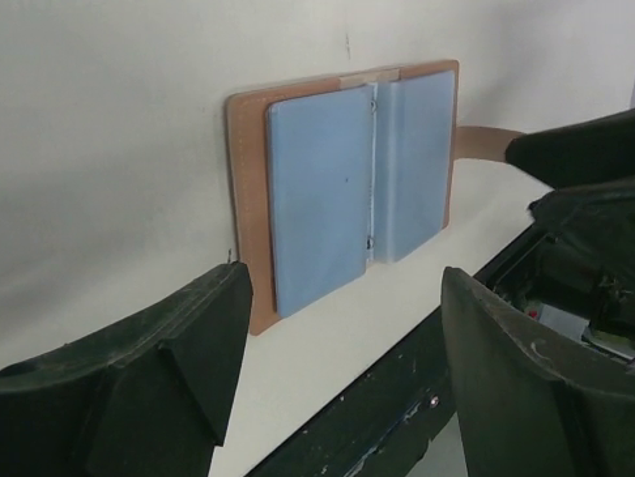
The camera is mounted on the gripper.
<question>Determine the distance from the spot at pixel (238,458) to the spot at pixel (41,42). Use m. Roughly is fine. Answer in a sentence.</question>
<answer>As the crow flies, the spot at pixel (238,458) to the spot at pixel (41,42) is 0.20 metres.</answer>
<question>Determine the distance from the spot at pixel (476,260) to the spot at pixel (160,68). Use m. Roughly is fine. Answer in a sentence.</question>
<answer>As the crow flies, the spot at pixel (476,260) to the spot at pixel (160,68) is 0.29 metres.</answer>
<question>Determine the distance from the spot at pixel (20,435) to the spot at pixel (43,24). Use m. Roughly is fine. Answer in a sentence.</question>
<answer>As the crow flies, the spot at pixel (20,435) to the spot at pixel (43,24) is 0.12 metres.</answer>
<question>The spot at pixel (312,239) — depth, in m? Roughly is fine. Answer in a sentence.</question>
<answer>The z-distance from the camera to the spot at pixel (312,239) is 0.23 metres.</answer>
<question>What depth would a depth sensor at the camera report for the spot at pixel (160,68), in m? Roughly is fine. Answer in a sentence.</question>
<answer>The spot at pixel (160,68) is at a depth of 0.16 metres.</answer>
